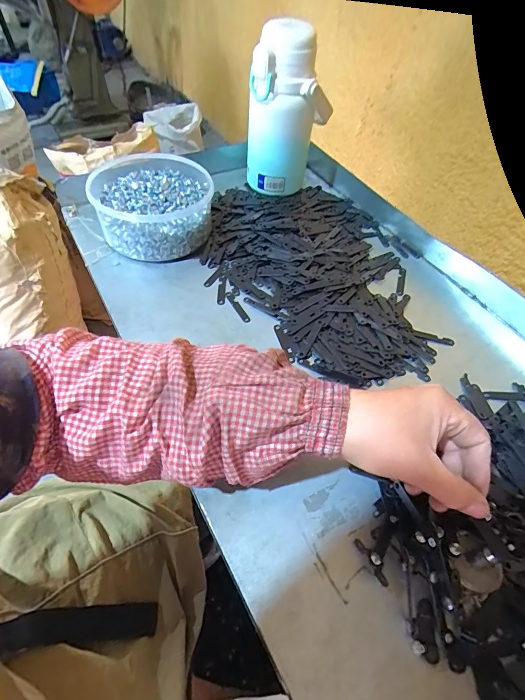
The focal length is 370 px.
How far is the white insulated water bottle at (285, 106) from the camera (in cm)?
52.1
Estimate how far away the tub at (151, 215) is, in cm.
48.7
